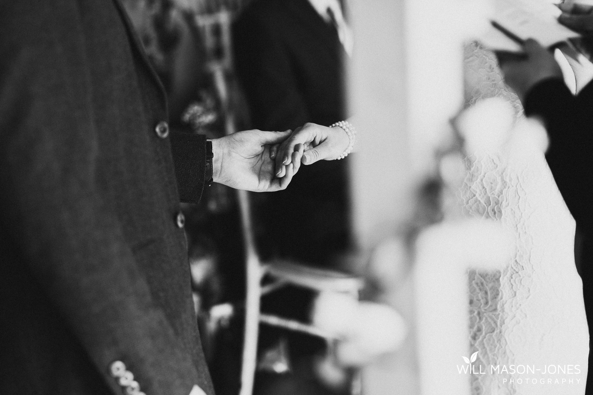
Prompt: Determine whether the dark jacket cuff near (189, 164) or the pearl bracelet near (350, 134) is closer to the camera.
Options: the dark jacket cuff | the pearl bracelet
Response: the dark jacket cuff

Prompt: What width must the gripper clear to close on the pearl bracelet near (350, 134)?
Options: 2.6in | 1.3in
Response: 2.6in

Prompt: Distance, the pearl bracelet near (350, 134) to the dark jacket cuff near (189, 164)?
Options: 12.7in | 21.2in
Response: 12.7in

